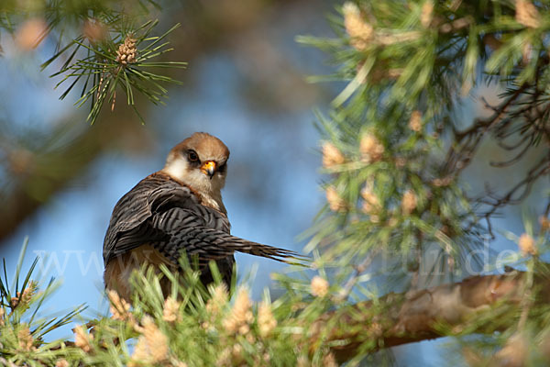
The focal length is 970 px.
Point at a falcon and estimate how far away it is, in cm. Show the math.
Pixel: (178, 218)
Endpoints: (104, 275), (225, 174)
Span in pixels = sqrt((225 - 104)**2 + (275 - 174)**2) = 158 px
True span ~ 15.5 cm
Depth = focal length * true span / span in pixels = 970 * 15.5 / 158 = 95.2 cm
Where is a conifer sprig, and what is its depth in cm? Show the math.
Pixel: (116, 68)
Endpoints: (52, 75), (184, 62)
Span in pixels = sqrt((184 - 52)**2 + (75 - 62)**2) = 133 px
True span ~ 10.5 cm
Depth = focal length * true span / span in pixels = 970 * 10.5 / 133 = 76.6 cm
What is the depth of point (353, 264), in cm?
66.0
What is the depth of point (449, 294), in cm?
67.9
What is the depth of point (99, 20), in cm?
73.7
